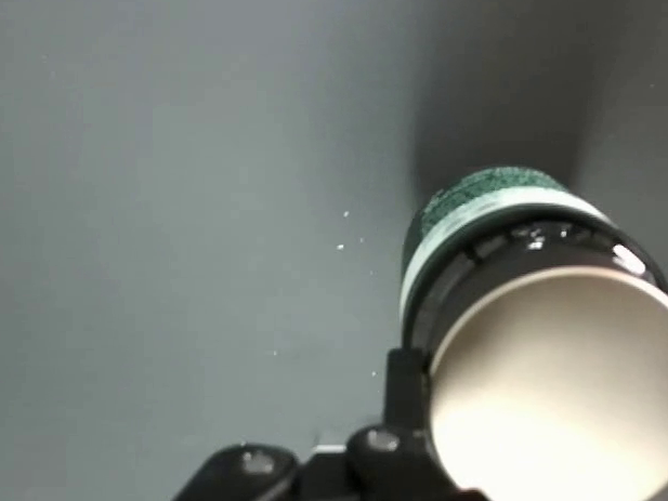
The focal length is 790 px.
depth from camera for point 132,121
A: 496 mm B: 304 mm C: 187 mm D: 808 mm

B

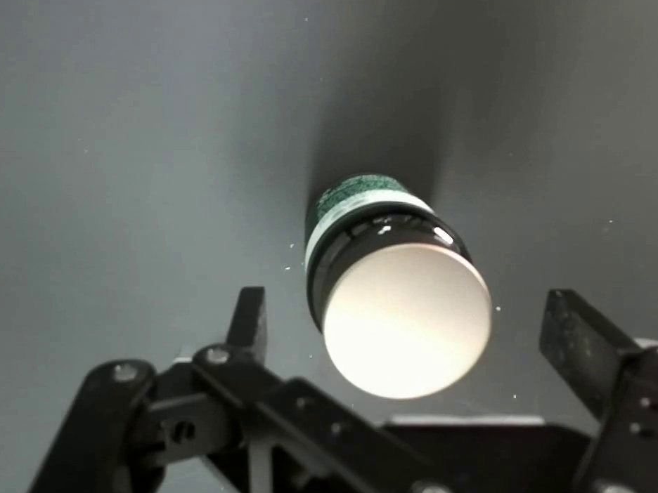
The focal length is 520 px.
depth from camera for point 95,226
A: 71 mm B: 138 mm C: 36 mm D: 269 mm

D

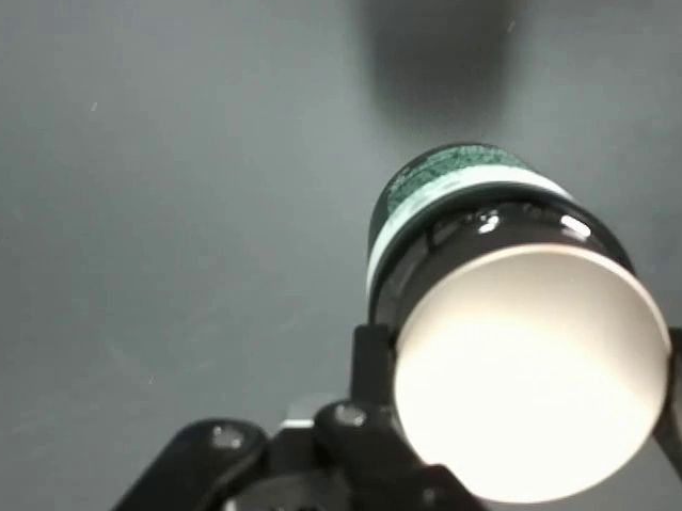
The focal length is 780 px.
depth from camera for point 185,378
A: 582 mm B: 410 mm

B

